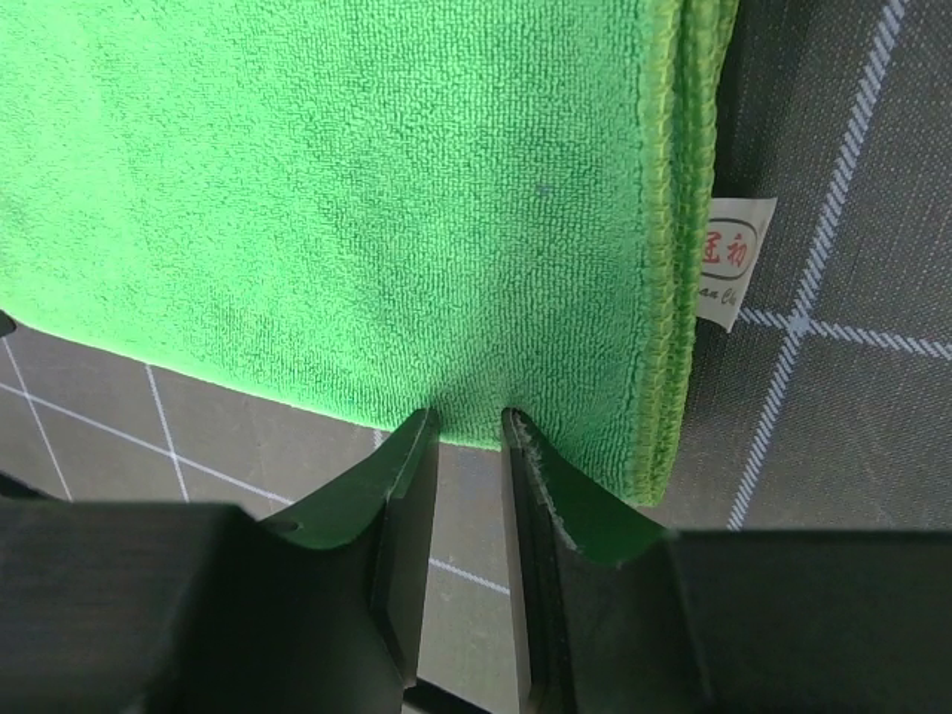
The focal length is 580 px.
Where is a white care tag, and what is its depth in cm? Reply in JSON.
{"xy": [738, 222], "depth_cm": 11.2}
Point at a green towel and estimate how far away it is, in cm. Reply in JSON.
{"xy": [365, 211], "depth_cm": 13.0}
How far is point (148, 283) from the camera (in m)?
0.173
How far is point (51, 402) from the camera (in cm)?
27.9
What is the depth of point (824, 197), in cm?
10.4
